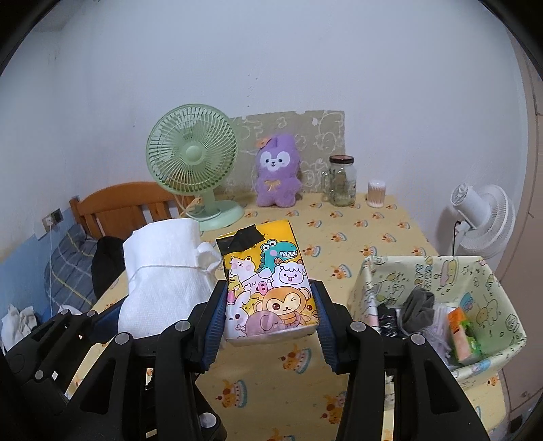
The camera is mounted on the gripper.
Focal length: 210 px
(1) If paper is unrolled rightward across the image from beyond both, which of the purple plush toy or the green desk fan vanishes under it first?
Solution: the green desk fan
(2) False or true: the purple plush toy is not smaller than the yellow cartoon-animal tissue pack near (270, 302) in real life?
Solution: true
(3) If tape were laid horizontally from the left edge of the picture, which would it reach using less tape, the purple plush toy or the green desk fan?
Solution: the green desk fan
